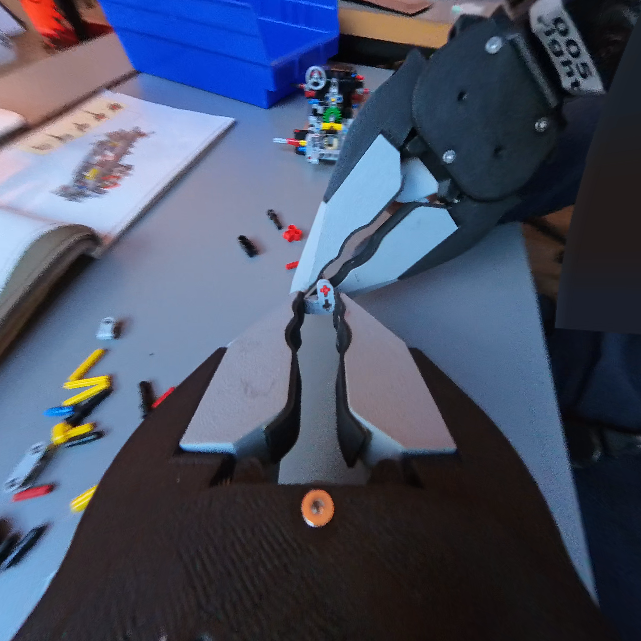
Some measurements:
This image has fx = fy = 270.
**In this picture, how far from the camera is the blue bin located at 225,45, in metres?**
0.347 metres.

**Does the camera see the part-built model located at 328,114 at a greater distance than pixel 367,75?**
No.

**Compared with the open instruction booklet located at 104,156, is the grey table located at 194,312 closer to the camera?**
Yes.

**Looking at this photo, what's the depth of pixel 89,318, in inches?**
I'd estimate 7.8 inches.

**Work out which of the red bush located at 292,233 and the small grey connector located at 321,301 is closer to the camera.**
The nearer one is the small grey connector.

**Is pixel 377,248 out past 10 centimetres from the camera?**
Yes.

